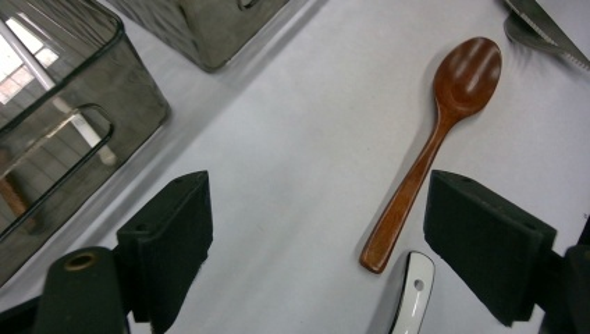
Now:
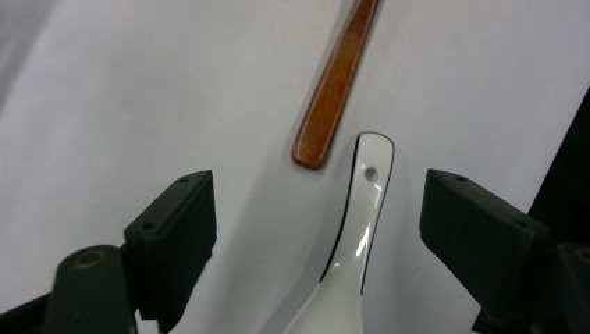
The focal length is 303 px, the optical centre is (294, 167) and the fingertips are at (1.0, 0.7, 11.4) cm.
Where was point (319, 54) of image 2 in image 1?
[385, 190]
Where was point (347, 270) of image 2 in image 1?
out of view
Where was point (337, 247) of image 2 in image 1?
[393, 330]
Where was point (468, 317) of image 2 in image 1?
out of view
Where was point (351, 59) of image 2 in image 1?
[409, 197]
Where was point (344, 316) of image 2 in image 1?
out of view
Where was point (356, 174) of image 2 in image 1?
[408, 282]
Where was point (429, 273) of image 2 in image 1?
out of view
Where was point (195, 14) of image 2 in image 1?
[305, 145]
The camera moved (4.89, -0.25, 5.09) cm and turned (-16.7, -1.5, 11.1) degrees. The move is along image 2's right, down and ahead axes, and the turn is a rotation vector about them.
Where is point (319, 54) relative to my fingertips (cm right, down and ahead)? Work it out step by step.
Same point in image 1: (385, 190)
Lens distortion: small
Corrected for the turn = (385, 190) rotated by (16.7, 1.5, -11.1) degrees = (391, 81)
Shift in x = 391 - 319 = 72 px
Pixels from centre = 391 - 294 = 97 px
Depth = (focal length · move right - pixels from centre · move ahead) / shift = (303 · 4.89 - 97 · 5.09) / 72 = (1481.67 - 493.73) / 72 = 987.94 / 72 = 13.7 cm
Right of the camera = (x - centre x) · depth / focal length = (319 - 294) · 13.7 / 303 = 1.1 cm
Down from the camera = (y - centre y) · depth / focal length = (54 - 167) · 13.7 / 303 = -5.1 cm
Offset = (right, down, depth) - fingertips = (1.1, -5.1, 13.7) - (1.0, 0.7, 11.4) = (0.1, -5.8, 2.3) cm
Between the fingers? no
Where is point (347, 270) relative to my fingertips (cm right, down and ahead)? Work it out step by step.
Same point in image 1: out of view, so can't triangulate
Estimated depth ≈ 12.5 cm
Right of the camera = (x - centre x) · depth / focal length = (347 - 294) · 12.5 / 303 = 2.2 cm
Down from the camera = (y - centre y) · depth / focal length = (270 - 167) · 12.5 / 303 = 4.2 cm
Offset = (right, down, depth) - fingertips = (2.2, 4.2, 12.5) - (1.0, 0.7, 11.4) = (1.2, 3.5, 1.1) cm
Between the fingers? no
